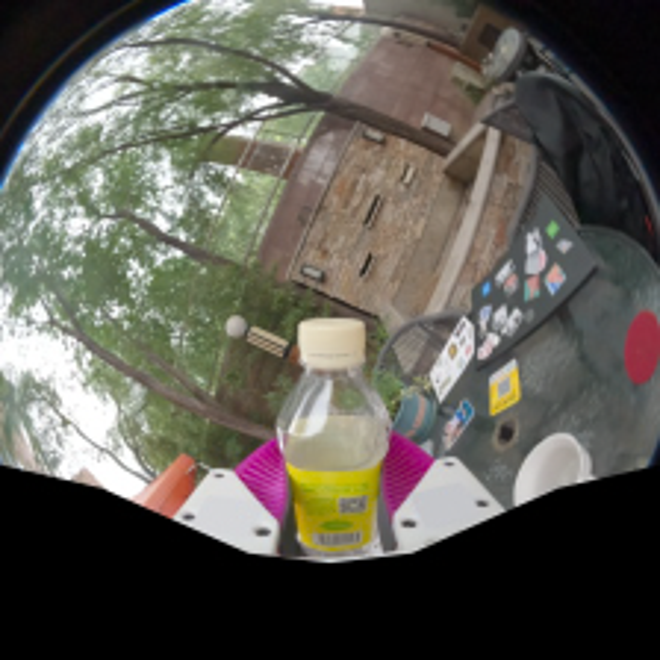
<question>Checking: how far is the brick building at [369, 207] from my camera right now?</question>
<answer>303 centimeters</answer>
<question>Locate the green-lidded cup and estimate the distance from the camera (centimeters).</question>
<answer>I don't see any green-lidded cup in this image.</answer>
